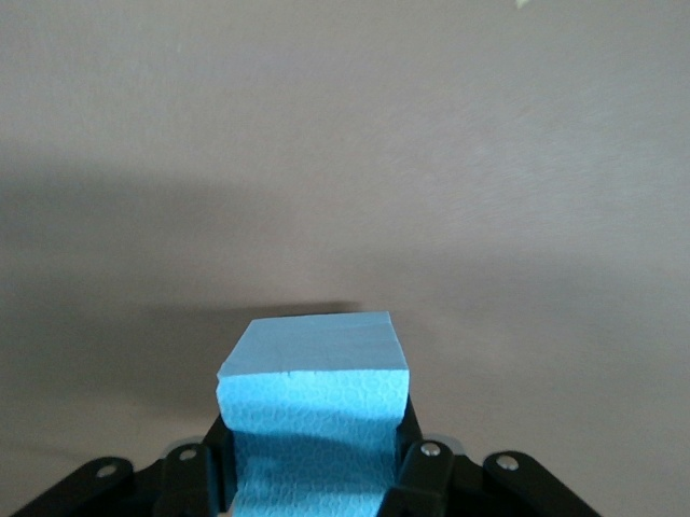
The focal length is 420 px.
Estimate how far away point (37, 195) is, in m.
0.191
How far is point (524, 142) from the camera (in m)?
0.199
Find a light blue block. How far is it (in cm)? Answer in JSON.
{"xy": [313, 387], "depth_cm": 13.0}
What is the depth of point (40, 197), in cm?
19.1
